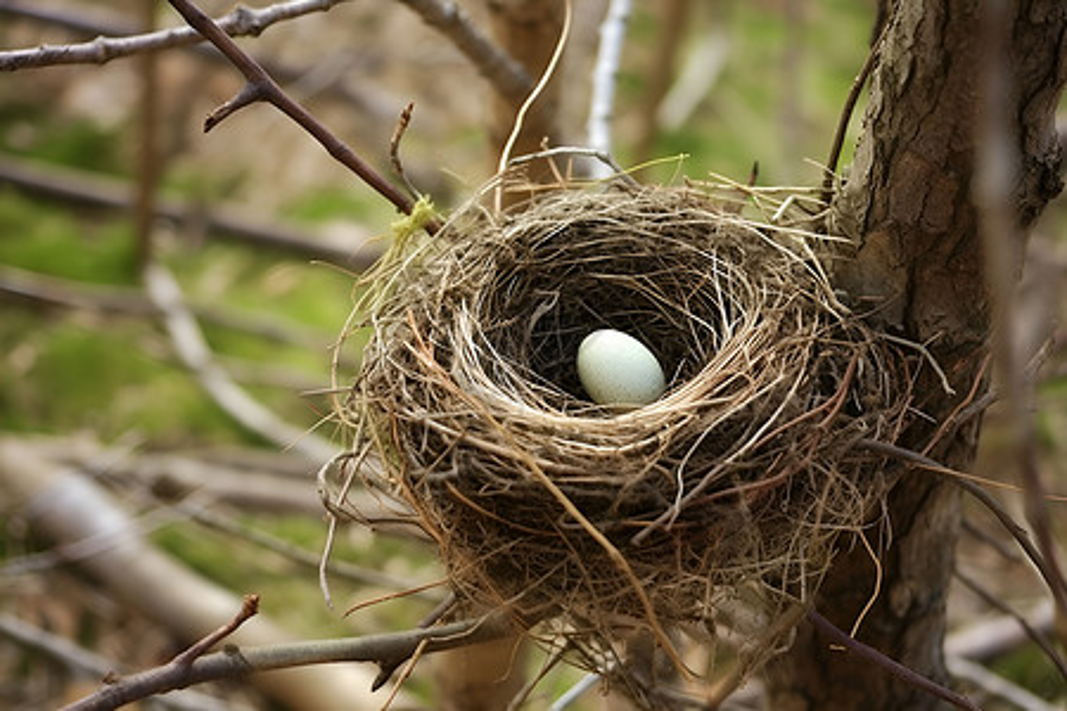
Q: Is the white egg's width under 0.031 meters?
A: yep
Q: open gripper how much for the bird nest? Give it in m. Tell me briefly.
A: Somewhere near 0.119 meters.
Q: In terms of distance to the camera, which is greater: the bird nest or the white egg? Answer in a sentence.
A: The white egg is deeper.
